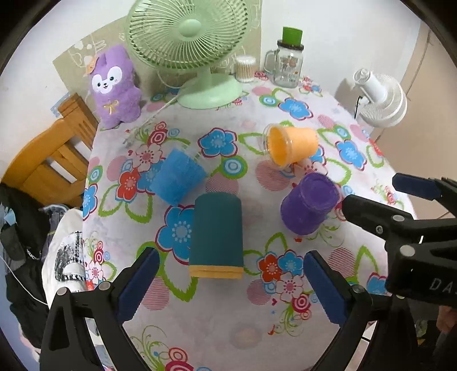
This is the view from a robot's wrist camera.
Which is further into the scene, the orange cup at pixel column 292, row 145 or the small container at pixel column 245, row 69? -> The small container.
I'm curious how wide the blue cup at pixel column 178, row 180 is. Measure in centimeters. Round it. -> About 7 centimeters.
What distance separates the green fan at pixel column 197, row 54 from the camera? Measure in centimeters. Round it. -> About 22 centimeters.
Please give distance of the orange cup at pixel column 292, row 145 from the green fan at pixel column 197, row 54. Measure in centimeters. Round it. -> About 23 centimeters.
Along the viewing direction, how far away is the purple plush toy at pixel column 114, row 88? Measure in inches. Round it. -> About 11 inches.
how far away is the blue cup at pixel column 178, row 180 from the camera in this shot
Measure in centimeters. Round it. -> About 23 centimeters.
